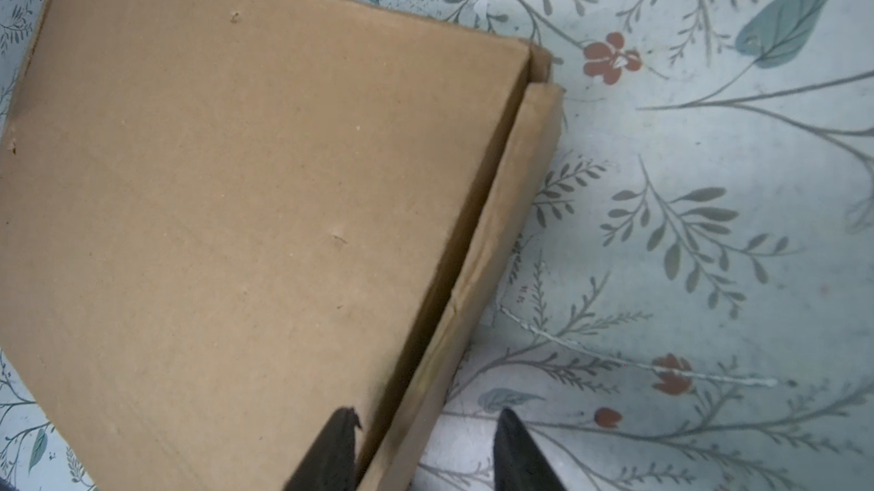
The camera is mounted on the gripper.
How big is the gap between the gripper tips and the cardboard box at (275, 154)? 9.2 cm
